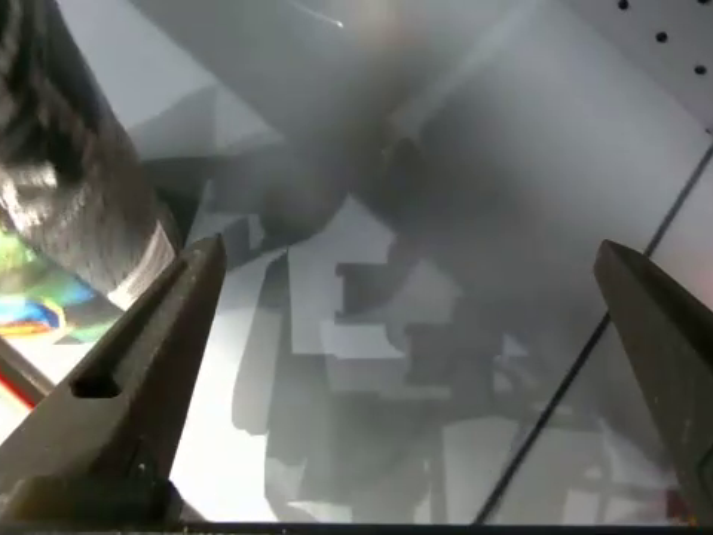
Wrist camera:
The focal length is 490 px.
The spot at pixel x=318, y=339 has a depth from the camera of 20 cm.
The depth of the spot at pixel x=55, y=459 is 6 cm.
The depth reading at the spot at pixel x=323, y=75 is 24 cm.
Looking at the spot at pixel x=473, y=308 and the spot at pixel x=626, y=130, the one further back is the spot at pixel x=626, y=130.
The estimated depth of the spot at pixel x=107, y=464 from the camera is 7 cm.
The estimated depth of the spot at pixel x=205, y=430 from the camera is 18 cm.
